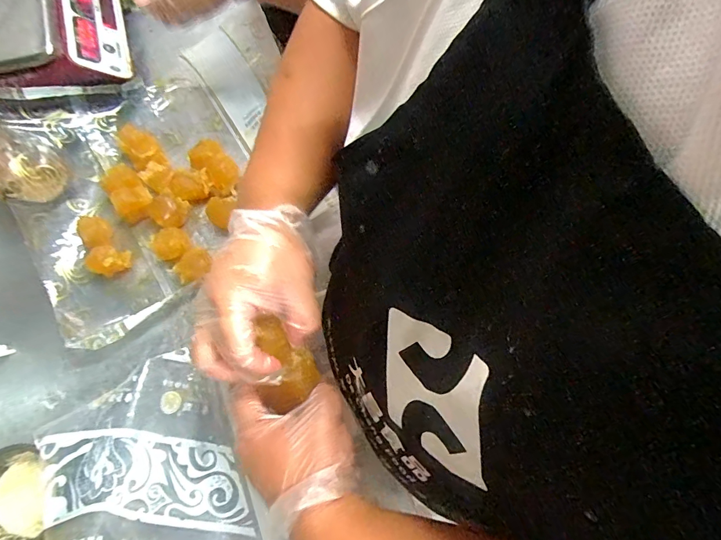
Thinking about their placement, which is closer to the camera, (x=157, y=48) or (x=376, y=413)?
(x=376, y=413)

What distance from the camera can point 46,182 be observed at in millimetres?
554

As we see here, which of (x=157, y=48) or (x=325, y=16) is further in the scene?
(x=157, y=48)

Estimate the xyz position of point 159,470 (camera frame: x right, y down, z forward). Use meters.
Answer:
(-0.250, 0.249, 0.478)

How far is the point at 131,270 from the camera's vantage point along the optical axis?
560 millimetres

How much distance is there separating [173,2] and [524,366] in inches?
24.05

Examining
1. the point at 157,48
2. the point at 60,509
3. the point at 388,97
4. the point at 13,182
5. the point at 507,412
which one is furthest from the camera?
the point at 157,48

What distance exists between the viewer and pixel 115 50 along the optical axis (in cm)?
62.6

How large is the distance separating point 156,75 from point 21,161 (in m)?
0.249

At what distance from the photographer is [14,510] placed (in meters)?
0.456

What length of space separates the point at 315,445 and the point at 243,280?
0.131 m

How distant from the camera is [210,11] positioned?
54.5 cm

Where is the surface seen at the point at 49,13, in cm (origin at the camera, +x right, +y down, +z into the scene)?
(-46.8, -38.6, 57.9)

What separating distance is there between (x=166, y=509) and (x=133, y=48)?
728mm

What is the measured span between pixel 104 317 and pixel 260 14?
48.6 centimetres

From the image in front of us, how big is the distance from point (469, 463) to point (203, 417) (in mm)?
409

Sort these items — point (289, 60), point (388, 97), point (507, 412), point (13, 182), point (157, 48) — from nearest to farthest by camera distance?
point (507, 412)
point (388, 97)
point (289, 60)
point (13, 182)
point (157, 48)

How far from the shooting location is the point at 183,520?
46.0cm

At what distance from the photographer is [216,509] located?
469mm

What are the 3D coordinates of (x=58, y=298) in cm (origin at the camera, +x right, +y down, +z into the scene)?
(-41.6, 4.0, 53.1)

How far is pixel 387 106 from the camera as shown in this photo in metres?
0.250

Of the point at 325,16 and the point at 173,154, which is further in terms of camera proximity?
the point at 173,154

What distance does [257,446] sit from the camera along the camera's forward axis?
0.288 m
